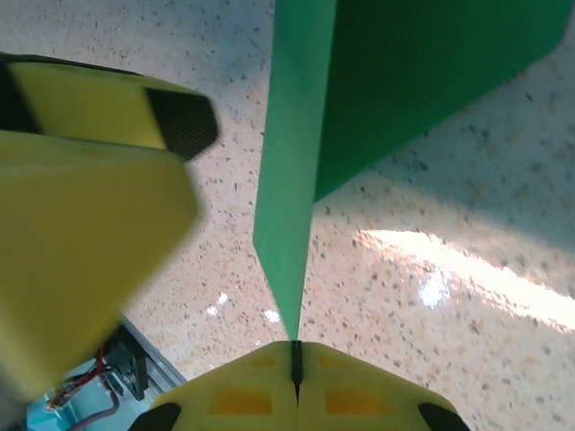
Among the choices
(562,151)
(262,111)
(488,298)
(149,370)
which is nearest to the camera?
(562,151)

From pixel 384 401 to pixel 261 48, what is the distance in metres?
0.143

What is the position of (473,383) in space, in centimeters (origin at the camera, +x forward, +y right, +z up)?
(13.3, 6.6, -6.0)

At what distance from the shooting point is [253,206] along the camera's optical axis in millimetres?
191

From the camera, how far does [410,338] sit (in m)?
0.146

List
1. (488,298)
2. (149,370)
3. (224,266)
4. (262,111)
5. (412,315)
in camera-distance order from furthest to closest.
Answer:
(149,370)
(224,266)
(262,111)
(412,315)
(488,298)

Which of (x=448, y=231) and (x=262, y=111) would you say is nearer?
(x=448, y=231)

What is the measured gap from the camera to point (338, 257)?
161 mm

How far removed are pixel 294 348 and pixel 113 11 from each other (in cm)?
24.4

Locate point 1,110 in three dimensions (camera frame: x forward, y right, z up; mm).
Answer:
(120, -90, 33)

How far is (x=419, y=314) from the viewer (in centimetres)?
14.1

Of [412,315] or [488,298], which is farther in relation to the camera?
[412,315]

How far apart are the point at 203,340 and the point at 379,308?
0.522 ft

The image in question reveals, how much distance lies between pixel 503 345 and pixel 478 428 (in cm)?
3.8

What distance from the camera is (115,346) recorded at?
1.281ft

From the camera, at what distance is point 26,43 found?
359 mm

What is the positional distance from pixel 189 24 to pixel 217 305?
16.1cm

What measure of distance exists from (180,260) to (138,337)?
151 mm

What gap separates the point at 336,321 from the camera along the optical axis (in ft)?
0.565

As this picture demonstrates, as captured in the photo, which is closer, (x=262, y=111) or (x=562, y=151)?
(x=562, y=151)

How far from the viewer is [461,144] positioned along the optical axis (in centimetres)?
11.5

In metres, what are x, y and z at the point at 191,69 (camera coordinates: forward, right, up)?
(0.197, -0.049, 0.075)

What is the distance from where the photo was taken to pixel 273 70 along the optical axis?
14.5cm
